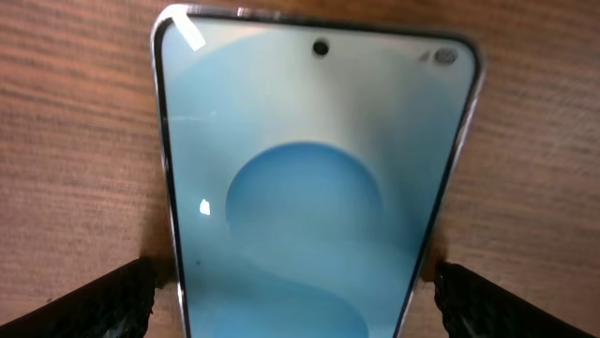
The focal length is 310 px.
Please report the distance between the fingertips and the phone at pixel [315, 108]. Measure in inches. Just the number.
2.1
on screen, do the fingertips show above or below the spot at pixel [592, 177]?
below
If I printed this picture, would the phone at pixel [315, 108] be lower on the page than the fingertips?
no
